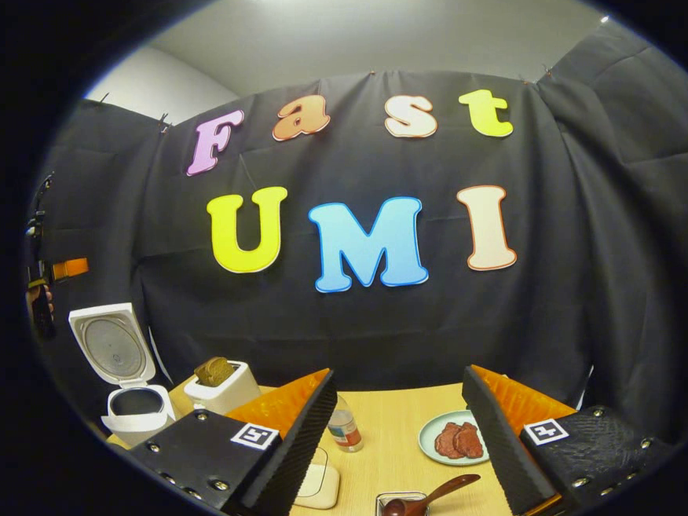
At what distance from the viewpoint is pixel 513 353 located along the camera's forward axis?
2.173 feet

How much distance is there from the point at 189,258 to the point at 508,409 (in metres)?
1.031

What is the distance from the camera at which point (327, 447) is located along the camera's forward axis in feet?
1.420

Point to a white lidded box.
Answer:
(320, 484)

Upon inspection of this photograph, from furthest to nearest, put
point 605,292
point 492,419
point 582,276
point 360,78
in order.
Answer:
point 360,78
point 582,276
point 605,292
point 492,419

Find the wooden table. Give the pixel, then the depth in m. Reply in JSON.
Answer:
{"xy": [395, 417], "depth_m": 0.520}

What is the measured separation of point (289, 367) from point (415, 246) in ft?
2.148

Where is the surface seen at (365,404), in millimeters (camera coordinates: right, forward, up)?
(39, 608, -468)

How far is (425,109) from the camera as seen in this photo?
78.5 centimetres

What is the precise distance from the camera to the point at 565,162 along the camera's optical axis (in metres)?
0.594

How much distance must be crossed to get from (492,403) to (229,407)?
630 millimetres

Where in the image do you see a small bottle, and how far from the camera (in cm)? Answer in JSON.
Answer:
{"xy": [344, 430], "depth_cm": 39.6}

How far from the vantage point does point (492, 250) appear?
69.6 centimetres

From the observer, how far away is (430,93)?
0.791 meters

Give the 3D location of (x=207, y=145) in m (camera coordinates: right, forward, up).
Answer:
(-0.603, 0.851, 0.523)

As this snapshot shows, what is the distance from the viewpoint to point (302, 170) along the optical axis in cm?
83.4

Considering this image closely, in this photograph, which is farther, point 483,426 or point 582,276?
point 582,276

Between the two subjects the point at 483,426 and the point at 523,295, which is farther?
the point at 523,295

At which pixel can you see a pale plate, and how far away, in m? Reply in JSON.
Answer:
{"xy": [427, 447], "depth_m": 0.370}

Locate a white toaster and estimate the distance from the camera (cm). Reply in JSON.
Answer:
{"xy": [230, 396], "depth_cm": 49.2}

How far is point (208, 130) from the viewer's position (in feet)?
2.776

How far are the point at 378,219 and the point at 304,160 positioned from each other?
36.7cm
